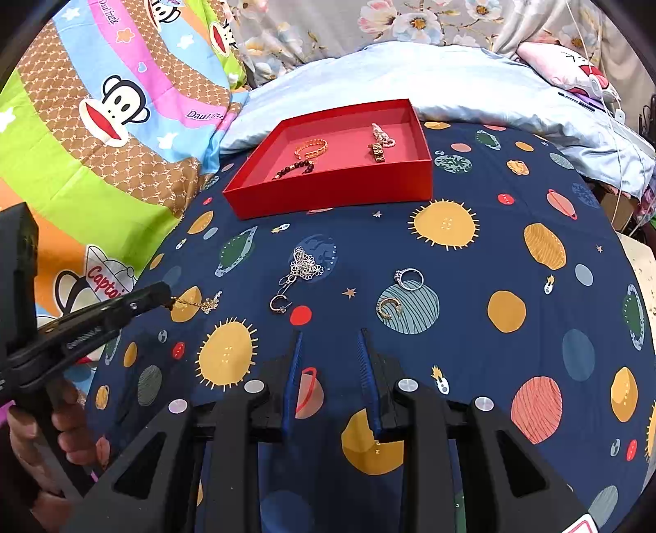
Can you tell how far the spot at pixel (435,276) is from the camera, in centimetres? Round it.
Maybe 20 cm.
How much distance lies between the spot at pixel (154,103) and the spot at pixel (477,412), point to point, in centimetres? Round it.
80 cm
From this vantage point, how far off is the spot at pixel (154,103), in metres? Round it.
Looks like 0.43 m.
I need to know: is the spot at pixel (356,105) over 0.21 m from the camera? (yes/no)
Yes
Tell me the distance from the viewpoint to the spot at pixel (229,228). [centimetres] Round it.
Estimated at 32 cm.
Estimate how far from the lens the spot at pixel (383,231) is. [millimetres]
It's 239 mm away.
